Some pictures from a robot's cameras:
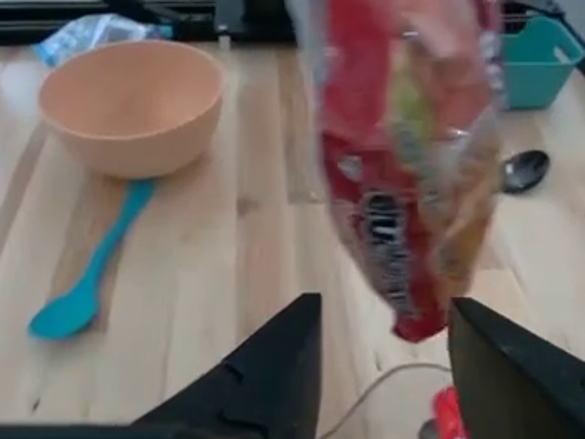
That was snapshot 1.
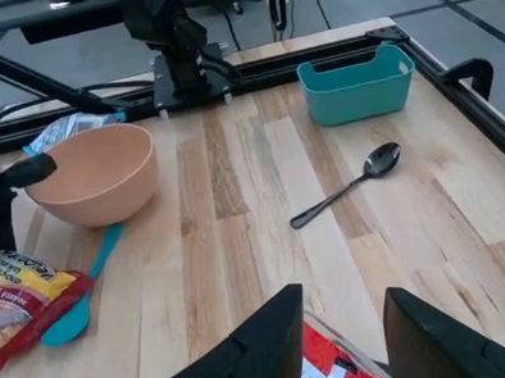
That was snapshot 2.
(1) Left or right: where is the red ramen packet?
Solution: Left.
